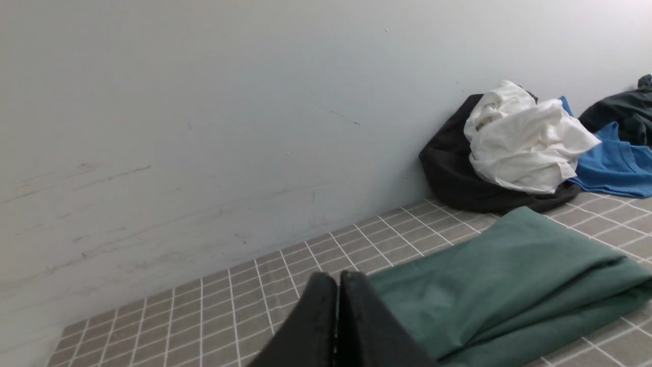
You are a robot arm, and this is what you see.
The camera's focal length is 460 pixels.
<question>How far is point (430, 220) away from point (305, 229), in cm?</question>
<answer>Straight-line distance, point (430, 220) to point (305, 229): 22.9 centimetres.</answer>
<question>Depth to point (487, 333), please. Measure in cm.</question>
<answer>Along the camera's viewing axis, point (487, 333) is 45.5 centimetres out.</answer>
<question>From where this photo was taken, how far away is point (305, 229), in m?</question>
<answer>In this image, the depth of point (305, 229) is roughly 0.858 metres.</answer>
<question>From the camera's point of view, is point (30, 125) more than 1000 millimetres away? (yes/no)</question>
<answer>no</answer>
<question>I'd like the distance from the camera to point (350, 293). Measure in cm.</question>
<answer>Point (350, 293) is at a depth of 10.0 centimetres.</answer>
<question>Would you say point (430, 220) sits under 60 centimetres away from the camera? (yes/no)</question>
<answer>no</answer>
